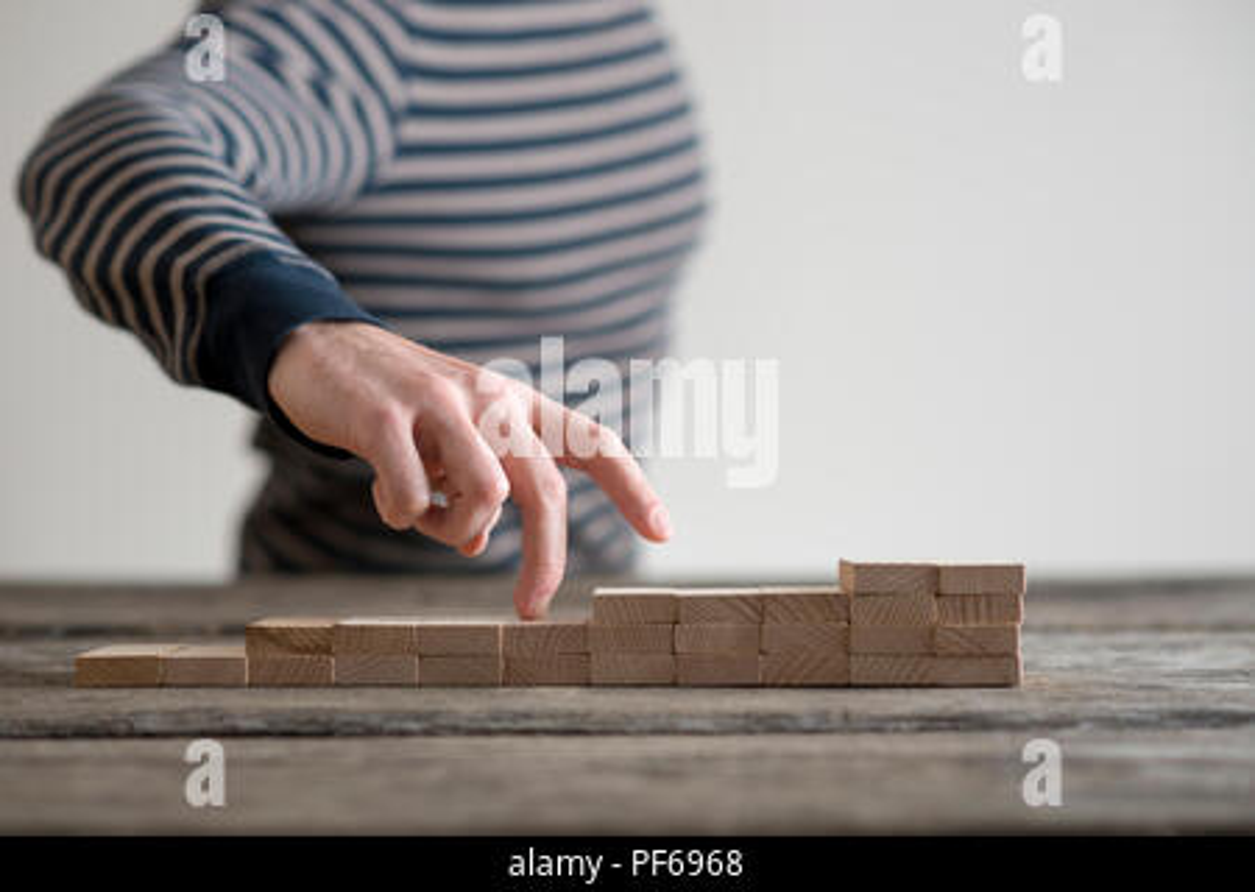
<question>Roughly how much farther back than the wooden block near (121, 667) is the surface at (260, 146)?</question>
<answer>7.1 in</answer>
<question>Taking 11 in as the threshold, is the surface at (414, 413) beyond it from the camera? Reply YES or NO.</question>
<answer>YES</answer>
<question>Guess how far the surface at (458, 662) is from the lens.</question>
<answer>21.5 in</answer>
<question>I want to know how far the surface at (327, 372) is from the camera.</question>
<answer>22.4 in</answer>
